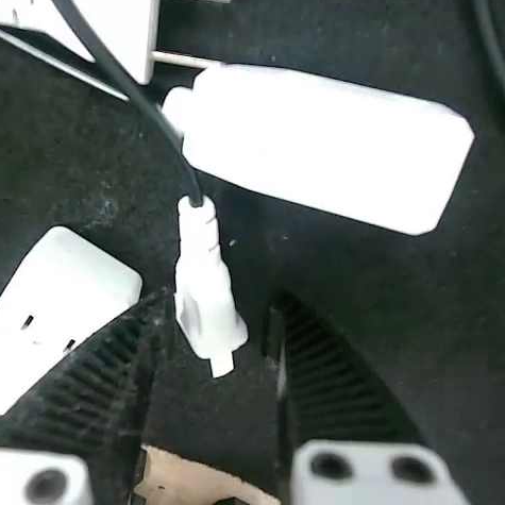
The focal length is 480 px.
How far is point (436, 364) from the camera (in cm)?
14.5
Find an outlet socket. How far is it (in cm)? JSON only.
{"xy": [51, 315], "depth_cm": 11.8}
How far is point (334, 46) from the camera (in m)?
0.10
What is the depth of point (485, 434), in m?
0.16
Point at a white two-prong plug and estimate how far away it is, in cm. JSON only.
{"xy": [207, 303], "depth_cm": 11.8}
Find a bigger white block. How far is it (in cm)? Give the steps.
Pixel: (322, 144)
Edges: (166, 98), (457, 178)
Span in the image = √((457 - 166)² + (178 - 98)²) = 302 px
Actual span ≈ 5.7 cm
Depth = focal length · actual span / span in the image = 480 · 5.7 / 302 = 9.1 cm
